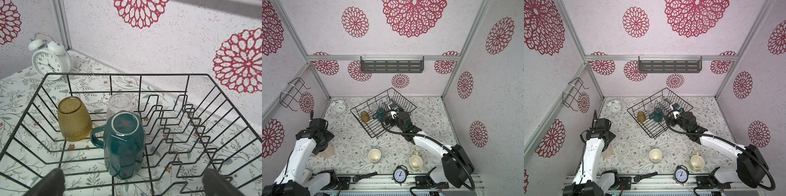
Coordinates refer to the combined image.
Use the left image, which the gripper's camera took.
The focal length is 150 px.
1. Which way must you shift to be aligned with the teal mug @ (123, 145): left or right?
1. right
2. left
2. left
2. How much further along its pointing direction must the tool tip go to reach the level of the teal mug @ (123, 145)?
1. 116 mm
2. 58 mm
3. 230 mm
1. 116 mm
